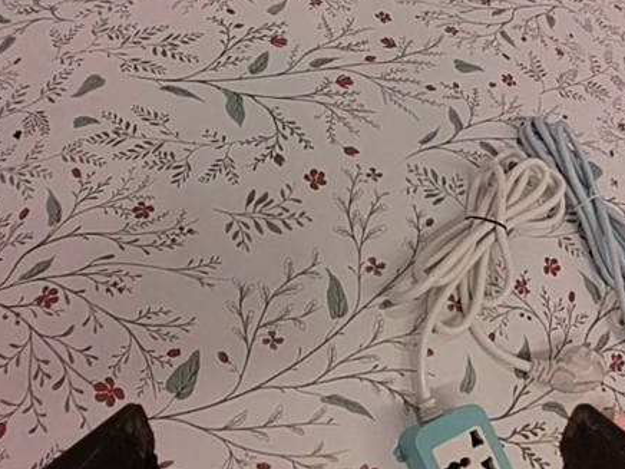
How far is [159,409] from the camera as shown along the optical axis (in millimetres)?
276

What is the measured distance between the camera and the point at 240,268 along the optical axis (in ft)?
1.060

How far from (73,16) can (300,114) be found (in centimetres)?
25.4

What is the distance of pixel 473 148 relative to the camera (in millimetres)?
394

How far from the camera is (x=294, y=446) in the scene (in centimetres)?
27.7

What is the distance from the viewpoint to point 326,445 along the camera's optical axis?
280mm

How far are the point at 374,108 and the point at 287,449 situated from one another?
0.904 feet

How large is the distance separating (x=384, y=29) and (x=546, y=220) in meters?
0.241

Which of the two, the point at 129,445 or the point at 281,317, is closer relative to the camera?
the point at 129,445

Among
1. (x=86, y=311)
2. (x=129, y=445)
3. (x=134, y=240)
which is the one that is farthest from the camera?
(x=134, y=240)

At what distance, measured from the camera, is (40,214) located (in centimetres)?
31.9

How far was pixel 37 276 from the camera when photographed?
0.299m

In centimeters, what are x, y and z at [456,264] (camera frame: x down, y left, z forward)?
(2.1, -9.7, 32.0)

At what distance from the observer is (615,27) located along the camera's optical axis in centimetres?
53.2

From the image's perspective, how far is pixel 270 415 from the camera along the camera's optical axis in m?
0.284

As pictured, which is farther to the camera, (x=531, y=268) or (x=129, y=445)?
(x=531, y=268)

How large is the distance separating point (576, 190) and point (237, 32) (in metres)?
0.332

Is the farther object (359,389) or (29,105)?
(29,105)

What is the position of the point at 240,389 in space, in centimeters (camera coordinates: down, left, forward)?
(9.5, 4.5, 28.9)

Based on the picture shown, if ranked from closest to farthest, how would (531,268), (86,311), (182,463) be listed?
(182,463) → (86,311) → (531,268)

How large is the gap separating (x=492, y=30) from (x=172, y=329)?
0.438 m

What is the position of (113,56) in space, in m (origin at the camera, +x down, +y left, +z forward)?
(-0.153, 0.179, 0.390)

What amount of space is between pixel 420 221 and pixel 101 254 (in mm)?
230
